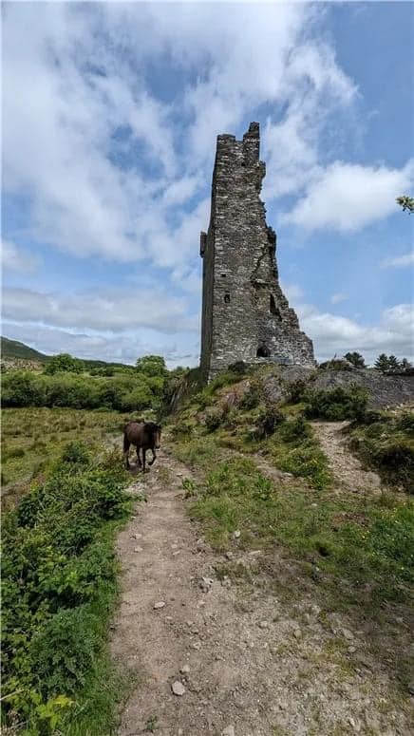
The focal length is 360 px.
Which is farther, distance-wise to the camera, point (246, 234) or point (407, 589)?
point (246, 234)

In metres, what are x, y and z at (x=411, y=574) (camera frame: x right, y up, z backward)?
(2.90, -2.92, -5.05)

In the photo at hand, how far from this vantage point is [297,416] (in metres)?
13.3

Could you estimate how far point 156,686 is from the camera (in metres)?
3.48

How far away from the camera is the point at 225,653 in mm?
3814

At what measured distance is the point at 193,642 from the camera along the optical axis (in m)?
4.02

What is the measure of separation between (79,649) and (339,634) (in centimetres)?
283

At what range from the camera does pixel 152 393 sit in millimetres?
62531

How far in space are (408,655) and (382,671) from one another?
0.41 meters

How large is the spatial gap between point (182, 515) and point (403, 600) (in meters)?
4.21

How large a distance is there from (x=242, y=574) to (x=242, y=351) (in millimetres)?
16820

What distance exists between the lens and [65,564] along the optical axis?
5363 millimetres

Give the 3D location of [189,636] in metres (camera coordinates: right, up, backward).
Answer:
(-0.20, -3.10, -4.11)

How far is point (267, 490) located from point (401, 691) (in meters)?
4.68

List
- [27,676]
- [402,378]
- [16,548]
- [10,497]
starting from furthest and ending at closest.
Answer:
1. [402,378]
2. [10,497]
3. [16,548]
4. [27,676]

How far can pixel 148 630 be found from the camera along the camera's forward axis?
4.23 meters

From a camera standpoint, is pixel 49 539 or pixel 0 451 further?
pixel 0 451

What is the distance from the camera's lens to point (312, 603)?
4500 mm

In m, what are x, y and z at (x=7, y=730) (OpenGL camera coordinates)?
(-1.80, -3.27, -3.20)

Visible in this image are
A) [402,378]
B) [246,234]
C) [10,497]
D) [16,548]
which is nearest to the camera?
[16,548]

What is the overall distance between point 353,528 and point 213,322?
16.2m

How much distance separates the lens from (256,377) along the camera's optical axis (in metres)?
18.5

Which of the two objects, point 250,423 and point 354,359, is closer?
point 250,423
